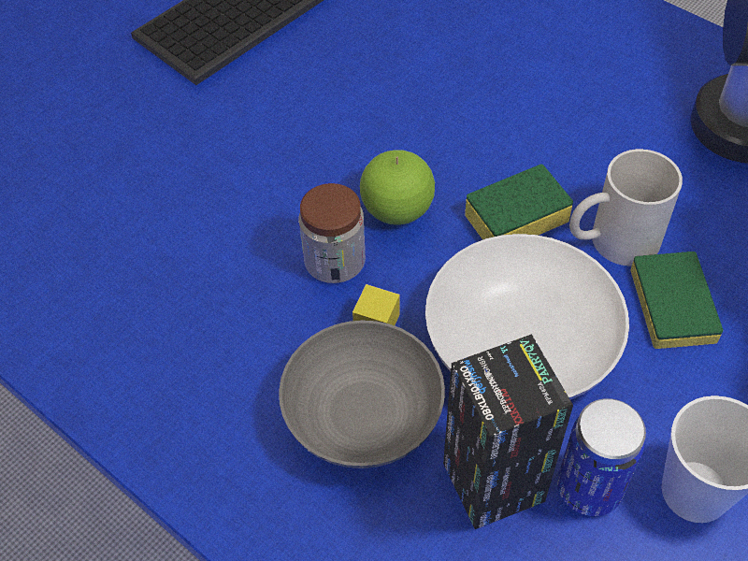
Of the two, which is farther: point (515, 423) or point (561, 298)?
point (561, 298)

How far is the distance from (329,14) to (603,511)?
0.758 m

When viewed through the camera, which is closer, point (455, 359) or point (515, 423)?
point (515, 423)

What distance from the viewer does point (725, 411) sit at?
2.877 feet

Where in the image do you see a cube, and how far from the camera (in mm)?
(377, 306), 1010 mm

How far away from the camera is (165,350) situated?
40.51 inches

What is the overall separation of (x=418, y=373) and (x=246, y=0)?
0.616m

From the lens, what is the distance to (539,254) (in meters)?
1.048

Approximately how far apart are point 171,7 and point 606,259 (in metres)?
0.667

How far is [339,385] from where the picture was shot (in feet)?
3.264

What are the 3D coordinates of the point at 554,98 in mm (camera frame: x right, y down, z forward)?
(223, -224, 1230)

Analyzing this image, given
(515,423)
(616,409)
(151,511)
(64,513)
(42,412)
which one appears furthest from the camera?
(64,513)

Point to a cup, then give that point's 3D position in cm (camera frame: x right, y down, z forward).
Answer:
(709, 454), at (31.1, 16.2, 92.4)

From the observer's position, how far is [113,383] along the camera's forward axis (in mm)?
1007

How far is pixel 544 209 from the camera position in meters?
1.080

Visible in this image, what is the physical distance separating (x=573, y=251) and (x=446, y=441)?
257mm

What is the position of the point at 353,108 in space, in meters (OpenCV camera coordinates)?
(-0.025, -0.211, 1.227)

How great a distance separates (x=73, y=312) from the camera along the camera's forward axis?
105.9 cm

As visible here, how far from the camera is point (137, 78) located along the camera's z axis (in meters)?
1.268
